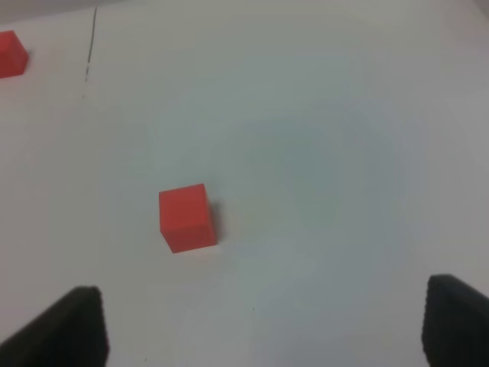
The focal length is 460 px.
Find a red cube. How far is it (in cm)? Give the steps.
Location: (186, 217)
Opposite edges: (180, 188), (192, 249)
Size in pixels = √((192 - 180)² + (249 - 188)²) = 62 px
Physical size ≈ 5.4 cm
Distance = focal length · physical size / size in pixels = 460 · 5.4 / 62 = 40.1 cm
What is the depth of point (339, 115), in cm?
49.1
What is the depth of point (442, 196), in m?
0.413
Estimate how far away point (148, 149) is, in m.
0.487
